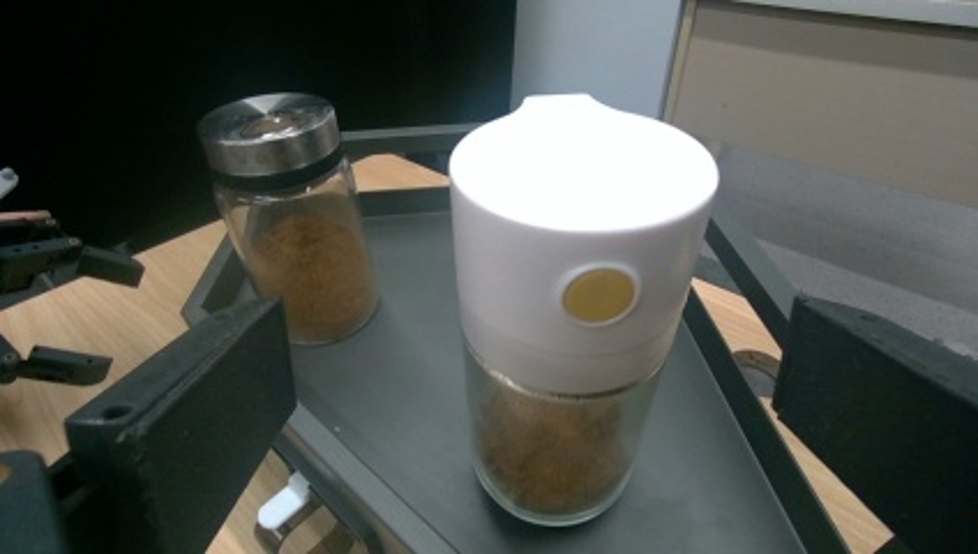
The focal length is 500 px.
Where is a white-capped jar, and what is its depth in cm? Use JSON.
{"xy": [575, 301], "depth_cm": 10.3}
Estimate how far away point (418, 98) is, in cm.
131.1
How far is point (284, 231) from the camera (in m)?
0.208
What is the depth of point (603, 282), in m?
0.100
